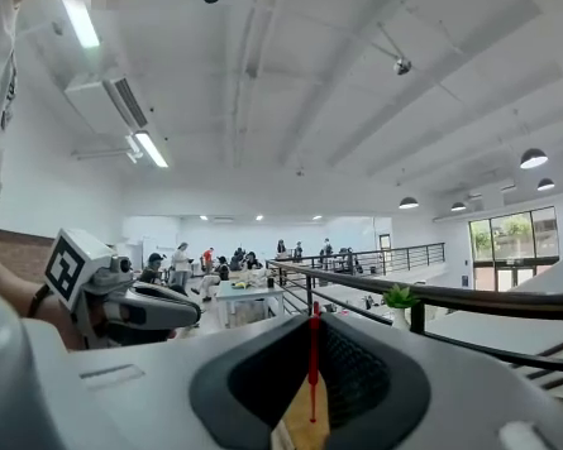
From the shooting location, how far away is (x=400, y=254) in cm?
555.0

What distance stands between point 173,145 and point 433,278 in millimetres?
8801

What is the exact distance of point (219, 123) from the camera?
11.174 ft

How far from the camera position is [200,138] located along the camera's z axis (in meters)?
3.826

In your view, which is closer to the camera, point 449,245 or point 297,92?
point 297,92

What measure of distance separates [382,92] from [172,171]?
5.149 metres

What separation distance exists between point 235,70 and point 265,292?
115.49 inches

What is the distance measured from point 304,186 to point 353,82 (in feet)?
10.241

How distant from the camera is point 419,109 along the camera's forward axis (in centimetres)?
279.2

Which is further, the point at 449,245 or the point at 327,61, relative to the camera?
the point at 449,245

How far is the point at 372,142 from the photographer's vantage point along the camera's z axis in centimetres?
419.3

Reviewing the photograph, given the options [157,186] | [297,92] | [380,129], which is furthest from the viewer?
[157,186]

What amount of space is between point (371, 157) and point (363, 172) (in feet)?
2.166

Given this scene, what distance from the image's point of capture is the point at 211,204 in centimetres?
495.4

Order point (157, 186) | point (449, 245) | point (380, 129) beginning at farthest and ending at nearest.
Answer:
point (449, 245) → point (157, 186) → point (380, 129)

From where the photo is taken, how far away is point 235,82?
7.597ft

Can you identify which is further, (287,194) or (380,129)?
(287,194)

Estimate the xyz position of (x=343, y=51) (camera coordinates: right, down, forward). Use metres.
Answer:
(0.739, -2.394, 1.960)

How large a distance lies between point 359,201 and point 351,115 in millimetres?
2840

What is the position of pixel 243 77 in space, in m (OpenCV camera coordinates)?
(-0.573, -1.931, 2.181)

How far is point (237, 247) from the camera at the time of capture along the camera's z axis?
6.203m

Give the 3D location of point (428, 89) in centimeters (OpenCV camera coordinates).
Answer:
(234.5, -231.7, 217.0)

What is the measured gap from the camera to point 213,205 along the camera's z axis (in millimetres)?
4961
